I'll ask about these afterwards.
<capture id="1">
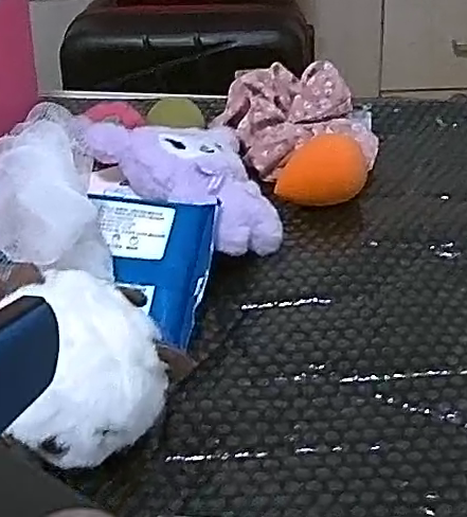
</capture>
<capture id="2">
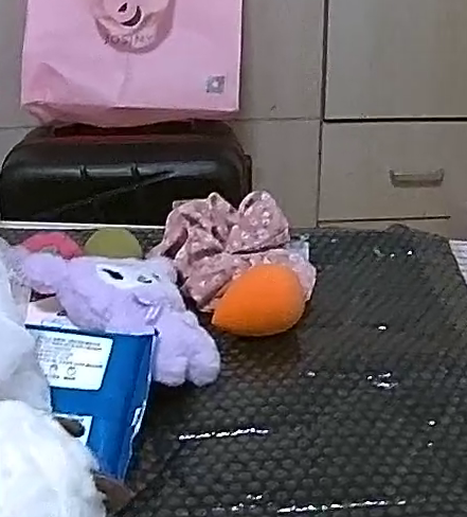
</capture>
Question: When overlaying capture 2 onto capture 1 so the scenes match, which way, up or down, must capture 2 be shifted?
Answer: up

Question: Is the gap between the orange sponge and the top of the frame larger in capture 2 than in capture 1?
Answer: yes

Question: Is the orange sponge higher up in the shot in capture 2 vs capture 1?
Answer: no

